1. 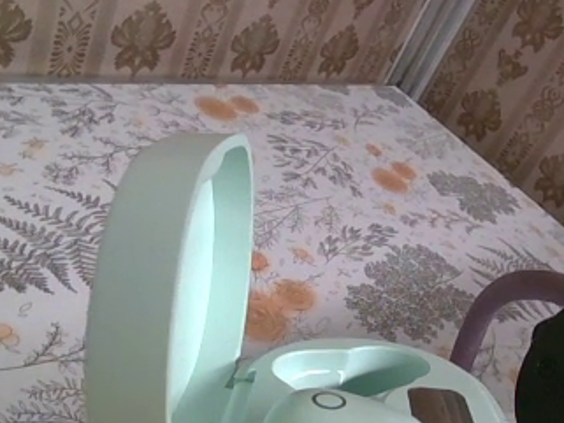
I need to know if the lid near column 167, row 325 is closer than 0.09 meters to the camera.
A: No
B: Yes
B
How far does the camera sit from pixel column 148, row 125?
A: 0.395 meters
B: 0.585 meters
B
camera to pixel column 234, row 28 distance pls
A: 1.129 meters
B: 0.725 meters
B
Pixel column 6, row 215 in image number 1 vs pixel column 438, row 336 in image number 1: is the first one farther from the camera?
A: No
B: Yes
A
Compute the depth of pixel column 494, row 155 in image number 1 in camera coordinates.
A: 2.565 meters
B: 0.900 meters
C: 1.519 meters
B
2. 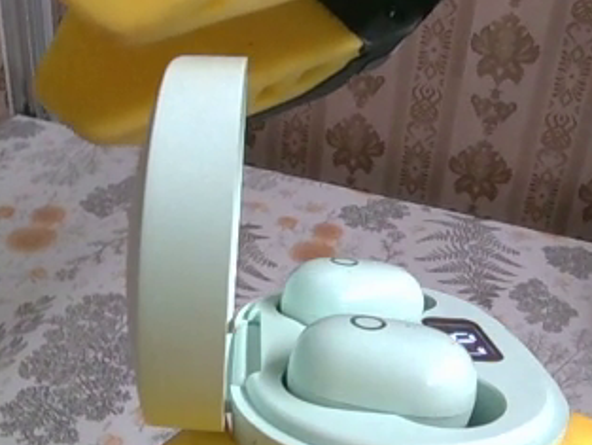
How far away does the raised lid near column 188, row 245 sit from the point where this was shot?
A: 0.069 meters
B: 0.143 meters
A
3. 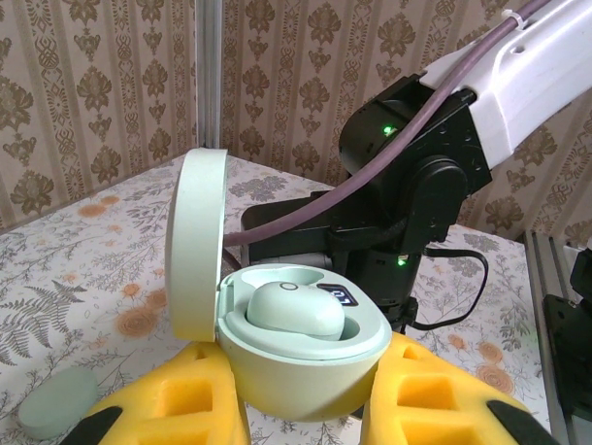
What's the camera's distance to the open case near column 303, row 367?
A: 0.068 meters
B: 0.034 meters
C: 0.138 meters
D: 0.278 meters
A
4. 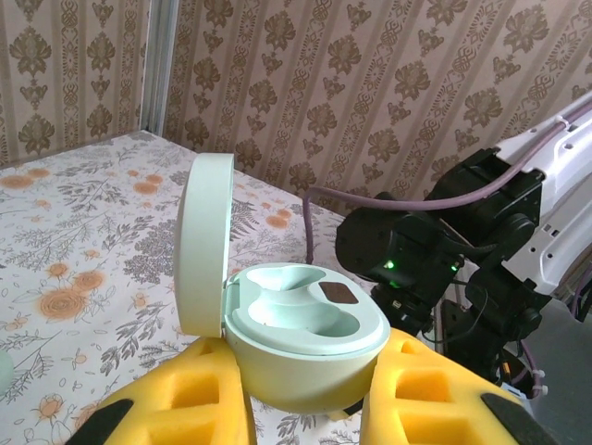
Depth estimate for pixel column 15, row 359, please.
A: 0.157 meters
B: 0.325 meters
B
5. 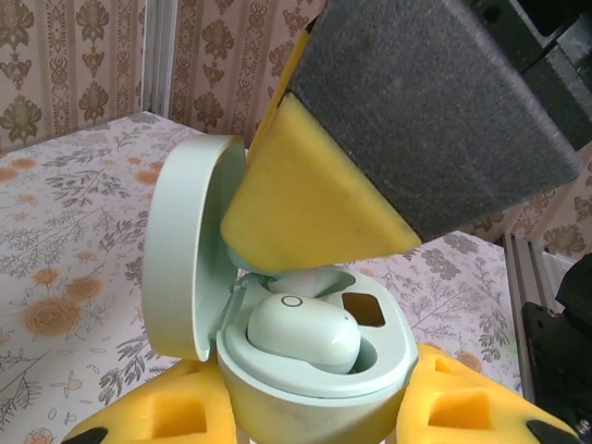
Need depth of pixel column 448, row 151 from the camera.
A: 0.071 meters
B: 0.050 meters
A
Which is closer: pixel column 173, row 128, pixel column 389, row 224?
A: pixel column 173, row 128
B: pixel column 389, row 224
B
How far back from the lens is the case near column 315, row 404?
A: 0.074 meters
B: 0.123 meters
A
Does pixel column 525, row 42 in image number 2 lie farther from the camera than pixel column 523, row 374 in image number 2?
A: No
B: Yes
B
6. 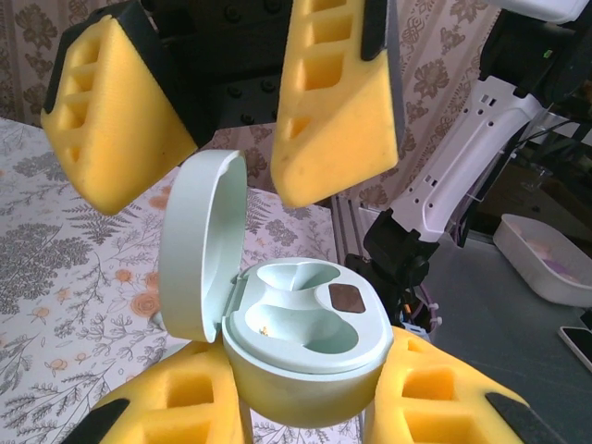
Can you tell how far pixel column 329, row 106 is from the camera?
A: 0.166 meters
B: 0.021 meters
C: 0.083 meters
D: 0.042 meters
C
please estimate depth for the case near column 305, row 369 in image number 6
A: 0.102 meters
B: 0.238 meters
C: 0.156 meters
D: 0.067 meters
D
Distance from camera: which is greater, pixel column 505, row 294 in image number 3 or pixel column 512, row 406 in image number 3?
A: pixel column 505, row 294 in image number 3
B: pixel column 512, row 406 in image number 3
A
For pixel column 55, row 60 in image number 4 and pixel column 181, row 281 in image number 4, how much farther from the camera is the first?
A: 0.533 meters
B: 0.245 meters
A
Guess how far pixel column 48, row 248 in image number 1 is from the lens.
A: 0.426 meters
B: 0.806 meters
A
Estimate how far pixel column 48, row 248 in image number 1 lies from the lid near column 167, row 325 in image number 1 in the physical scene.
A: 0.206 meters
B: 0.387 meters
B
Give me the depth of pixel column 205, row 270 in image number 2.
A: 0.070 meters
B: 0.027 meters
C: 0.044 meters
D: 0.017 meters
A
